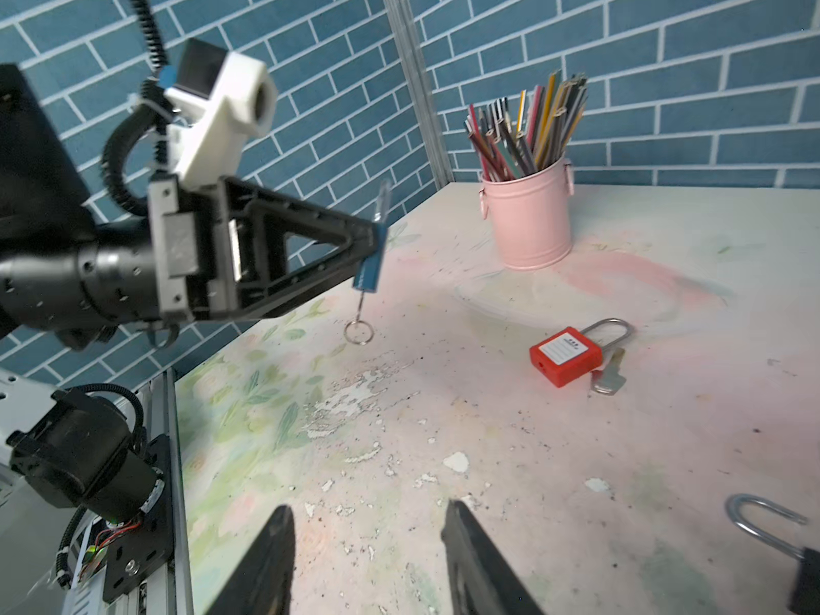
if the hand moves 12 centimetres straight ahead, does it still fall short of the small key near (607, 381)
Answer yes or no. Yes.
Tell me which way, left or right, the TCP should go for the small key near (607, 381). Right for the small key near (607, 381).
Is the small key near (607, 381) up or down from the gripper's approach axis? Go down.
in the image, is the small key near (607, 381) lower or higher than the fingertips The small key near (607, 381) is higher in the image.
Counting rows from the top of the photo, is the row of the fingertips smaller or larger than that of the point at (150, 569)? The row number is smaller for the fingertips.
